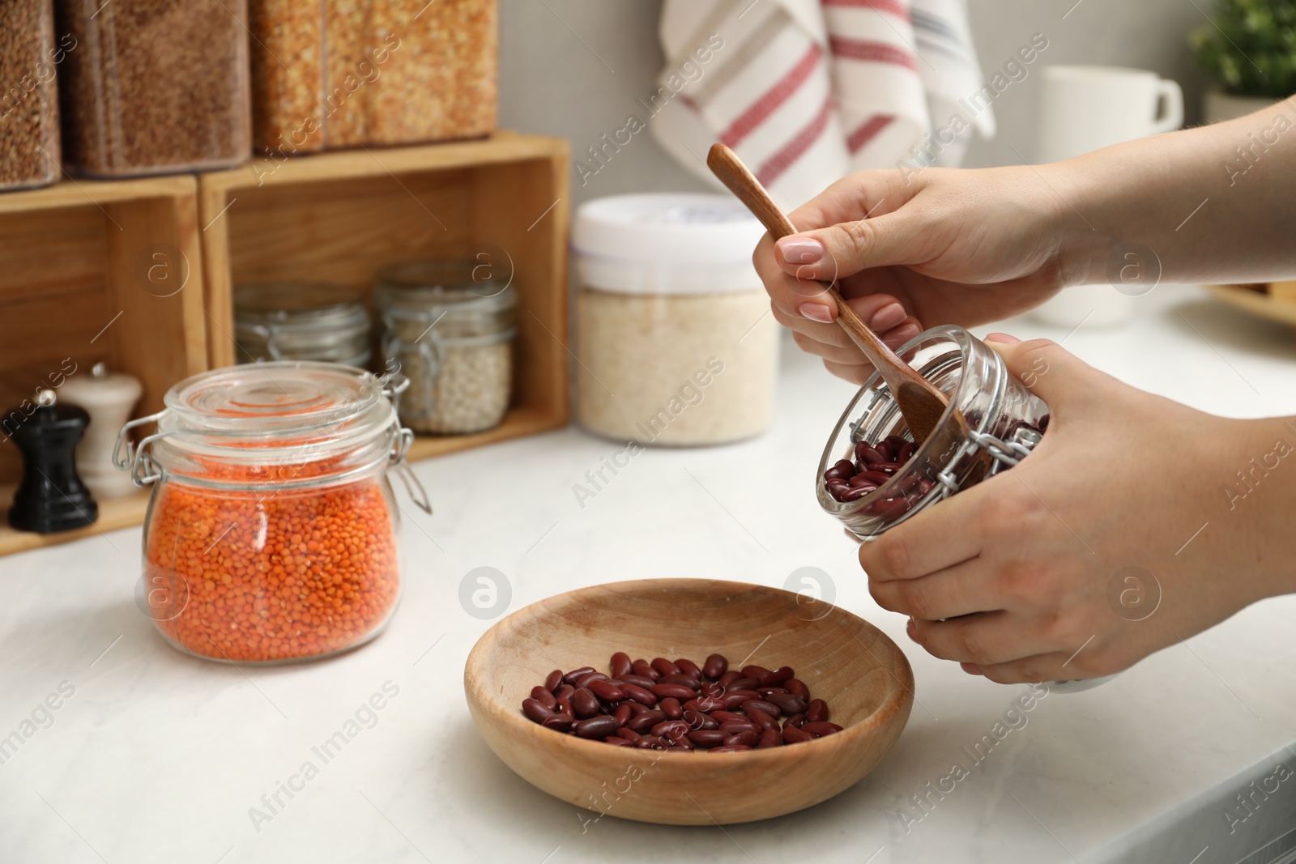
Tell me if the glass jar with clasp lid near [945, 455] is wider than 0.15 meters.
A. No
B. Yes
A
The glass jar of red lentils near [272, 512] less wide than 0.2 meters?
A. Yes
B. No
A
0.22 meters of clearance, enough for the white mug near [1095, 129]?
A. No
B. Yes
B
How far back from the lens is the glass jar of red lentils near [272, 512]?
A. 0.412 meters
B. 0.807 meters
B
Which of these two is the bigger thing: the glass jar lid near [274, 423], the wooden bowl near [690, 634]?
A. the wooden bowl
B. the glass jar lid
A
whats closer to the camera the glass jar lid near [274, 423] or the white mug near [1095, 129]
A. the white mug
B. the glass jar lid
B
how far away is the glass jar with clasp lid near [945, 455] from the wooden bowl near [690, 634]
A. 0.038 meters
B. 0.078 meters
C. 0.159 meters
C
